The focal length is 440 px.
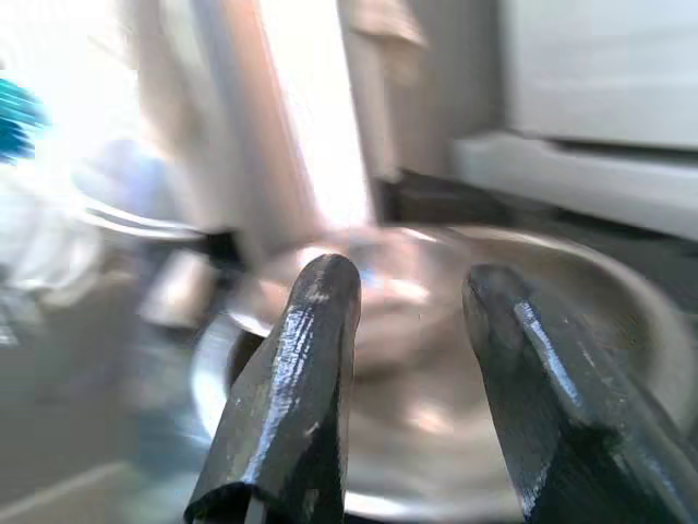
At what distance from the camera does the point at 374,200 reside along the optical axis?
1.077 ft

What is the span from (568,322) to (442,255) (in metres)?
0.171

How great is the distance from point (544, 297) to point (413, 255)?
168 millimetres

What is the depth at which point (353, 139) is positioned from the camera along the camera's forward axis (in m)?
0.290

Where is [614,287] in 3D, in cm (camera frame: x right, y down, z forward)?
(11.8, 1.6, 19.0)

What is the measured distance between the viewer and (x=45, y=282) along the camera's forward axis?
355mm

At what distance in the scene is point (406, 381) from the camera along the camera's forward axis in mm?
183

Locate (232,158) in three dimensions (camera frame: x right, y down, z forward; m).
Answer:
(-0.071, -0.058, 0.276)

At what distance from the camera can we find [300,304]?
74mm

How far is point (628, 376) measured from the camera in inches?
2.37

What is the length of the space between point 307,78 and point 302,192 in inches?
2.77

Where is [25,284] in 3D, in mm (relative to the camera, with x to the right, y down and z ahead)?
(-250, 27, 341)

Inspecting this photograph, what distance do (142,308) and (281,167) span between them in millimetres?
154

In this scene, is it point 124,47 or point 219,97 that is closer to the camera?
point 219,97

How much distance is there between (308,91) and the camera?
27.2 centimetres

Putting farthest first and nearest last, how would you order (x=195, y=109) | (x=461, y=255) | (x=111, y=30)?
(x=111, y=30)
(x=195, y=109)
(x=461, y=255)

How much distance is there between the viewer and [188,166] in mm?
364

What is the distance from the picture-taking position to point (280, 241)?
293 millimetres

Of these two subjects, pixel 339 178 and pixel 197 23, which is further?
pixel 339 178

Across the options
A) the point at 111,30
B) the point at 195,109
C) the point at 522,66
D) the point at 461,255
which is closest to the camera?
the point at 461,255

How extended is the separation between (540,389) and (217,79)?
25.2 cm

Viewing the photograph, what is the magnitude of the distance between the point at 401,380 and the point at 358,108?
191mm

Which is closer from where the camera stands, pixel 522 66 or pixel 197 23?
pixel 197 23
